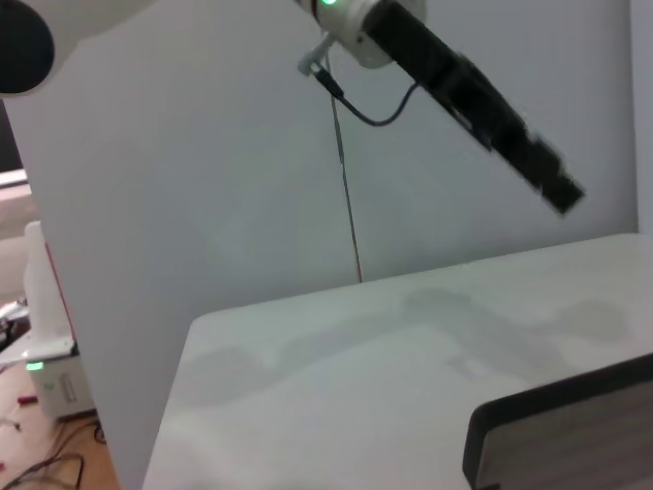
camera range to pixel (514, 96):
31 inches
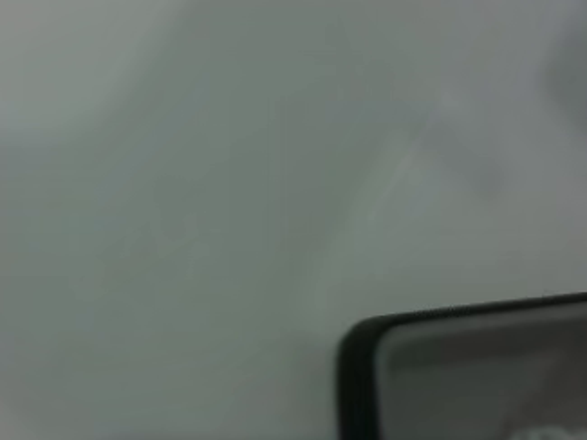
camera range to pixel (421, 31):
9 inches
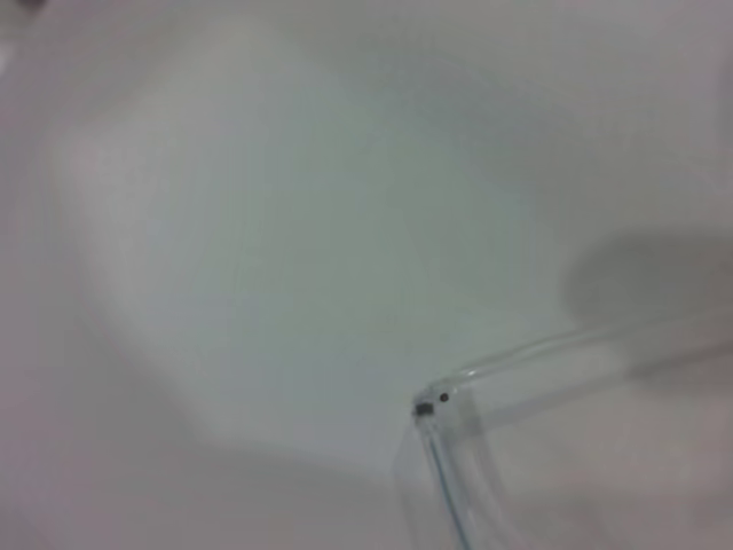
camera range to pixel (373, 312):
9 inches
